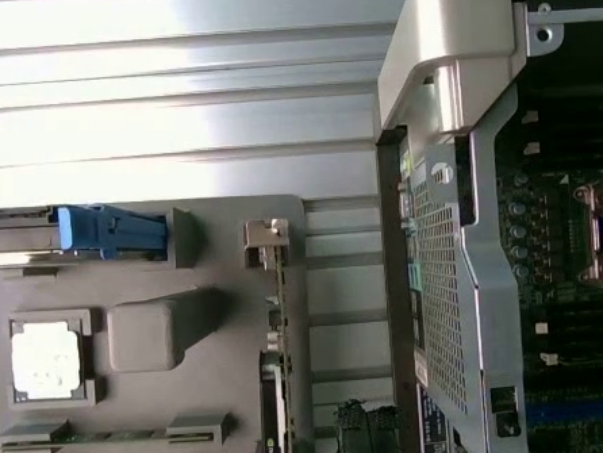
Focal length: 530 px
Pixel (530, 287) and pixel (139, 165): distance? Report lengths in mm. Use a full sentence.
Going straight from pixel (530, 287) to pixel (139, 165) covers 279 millimetres.
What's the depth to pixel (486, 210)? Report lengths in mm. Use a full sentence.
The distance between the lens and pixel (486, 210) is 215 millimetres.
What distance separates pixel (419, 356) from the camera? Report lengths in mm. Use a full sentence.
The camera is separated from pixel (419, 356) by 326 millimetres.
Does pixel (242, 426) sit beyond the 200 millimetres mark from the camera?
Yes
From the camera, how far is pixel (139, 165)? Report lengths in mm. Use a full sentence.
The camera sees pixel (139, 165) at a depth of 380 millimetres.
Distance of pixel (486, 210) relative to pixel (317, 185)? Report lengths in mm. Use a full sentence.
The real-world distance between pixel (317, 185) and pixel (486, 210) is approximately 170 millimetres.
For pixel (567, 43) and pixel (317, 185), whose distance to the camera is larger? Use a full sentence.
Comparing pixel (317, 185) and pixel (567, 43), the more distant object is pixel (317, 185).
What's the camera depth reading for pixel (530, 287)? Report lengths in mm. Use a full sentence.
From where the picture was taken, pixel (530, 287) is about 344 millimetres away.
